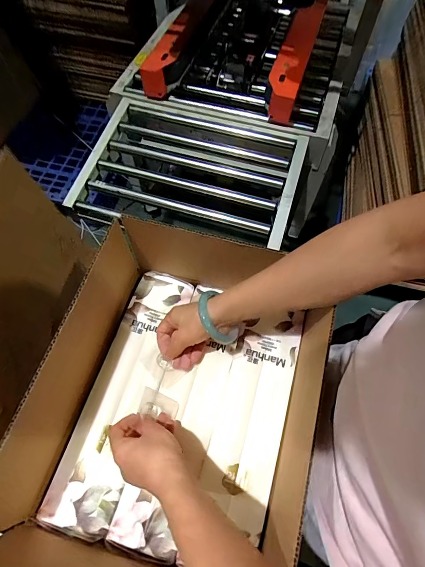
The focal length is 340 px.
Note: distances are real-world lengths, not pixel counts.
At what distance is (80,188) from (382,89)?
0.929 metres

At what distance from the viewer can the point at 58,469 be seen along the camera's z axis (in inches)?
16.78

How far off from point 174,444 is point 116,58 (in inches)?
64.53

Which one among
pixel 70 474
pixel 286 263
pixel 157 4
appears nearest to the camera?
pixel 286 263

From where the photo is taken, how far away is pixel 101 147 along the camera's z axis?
100.3 centimetres

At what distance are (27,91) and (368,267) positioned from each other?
1.701 metres

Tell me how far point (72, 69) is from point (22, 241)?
4.745 ft

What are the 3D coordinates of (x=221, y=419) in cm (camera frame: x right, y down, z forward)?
(1.3, 18.3, 45.2)

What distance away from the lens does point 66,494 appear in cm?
41.3

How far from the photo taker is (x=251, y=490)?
41.3 cm

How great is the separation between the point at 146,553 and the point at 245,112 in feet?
3.447

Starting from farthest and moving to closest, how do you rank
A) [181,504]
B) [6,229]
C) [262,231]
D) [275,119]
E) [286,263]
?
[275,119]
[262,231]
[6,229]
[286,263]
[181,504]

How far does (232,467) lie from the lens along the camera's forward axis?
1.385ft

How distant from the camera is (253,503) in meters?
0.408

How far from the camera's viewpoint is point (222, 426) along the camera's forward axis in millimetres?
449

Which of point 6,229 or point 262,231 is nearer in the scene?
point 6,229

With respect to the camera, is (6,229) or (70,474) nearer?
(70,474)

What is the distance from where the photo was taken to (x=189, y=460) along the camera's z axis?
0.427 meters

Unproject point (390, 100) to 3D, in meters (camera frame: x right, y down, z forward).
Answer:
(0.521, -0.536, 0.987)

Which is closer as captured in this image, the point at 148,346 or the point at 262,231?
the point at 148,346

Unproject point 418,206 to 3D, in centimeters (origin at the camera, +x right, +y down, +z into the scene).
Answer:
(16.8, -6.3, 27.5)

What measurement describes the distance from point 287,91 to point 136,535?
3.330 feet

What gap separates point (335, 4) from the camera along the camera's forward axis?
1.254 meters
